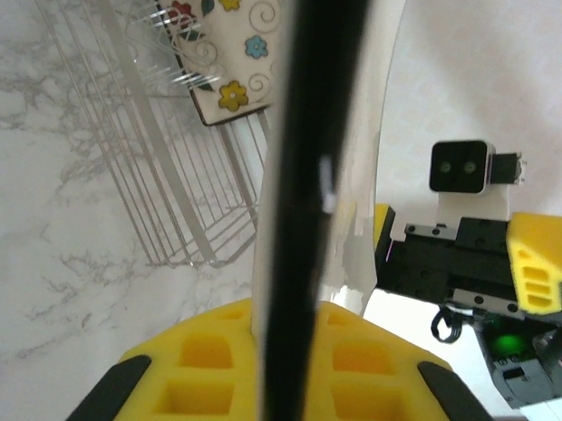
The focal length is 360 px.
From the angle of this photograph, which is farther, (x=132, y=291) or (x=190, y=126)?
(x=190, y=126)

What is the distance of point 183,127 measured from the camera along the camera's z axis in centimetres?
56.4

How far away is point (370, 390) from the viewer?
2.29 inches

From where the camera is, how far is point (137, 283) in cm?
39.5

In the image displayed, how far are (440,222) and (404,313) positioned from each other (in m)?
0.52

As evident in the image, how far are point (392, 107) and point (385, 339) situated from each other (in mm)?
639

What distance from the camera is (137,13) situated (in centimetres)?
51.6

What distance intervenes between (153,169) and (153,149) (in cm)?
3.1

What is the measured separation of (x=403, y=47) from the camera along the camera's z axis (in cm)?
61.2

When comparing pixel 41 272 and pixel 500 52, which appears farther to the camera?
pixel 500 52

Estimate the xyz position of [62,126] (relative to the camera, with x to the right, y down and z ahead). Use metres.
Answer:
(-0.221, -0.085, 0.355)

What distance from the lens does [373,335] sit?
7.4cm

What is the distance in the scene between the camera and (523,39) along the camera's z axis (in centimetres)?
55.8

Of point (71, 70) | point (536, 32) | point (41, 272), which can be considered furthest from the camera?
point (536, 32)

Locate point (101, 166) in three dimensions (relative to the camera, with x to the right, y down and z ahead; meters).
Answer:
(-0.197, -0.049, 0.389)

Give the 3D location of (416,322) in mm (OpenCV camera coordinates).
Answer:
(281, 233, 732)

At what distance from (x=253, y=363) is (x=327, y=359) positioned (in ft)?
0.04

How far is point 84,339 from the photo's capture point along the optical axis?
1.051 ft

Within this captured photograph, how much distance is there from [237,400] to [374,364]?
0.086 ft

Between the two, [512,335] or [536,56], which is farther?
[536,56]

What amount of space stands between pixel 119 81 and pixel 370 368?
483mm

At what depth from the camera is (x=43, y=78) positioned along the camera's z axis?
34.7 cm

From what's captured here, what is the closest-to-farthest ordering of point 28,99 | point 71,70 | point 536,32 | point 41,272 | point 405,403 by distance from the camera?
point 405,403 → point 41,272 → point 28,99 → point 71,70 → point 536,32
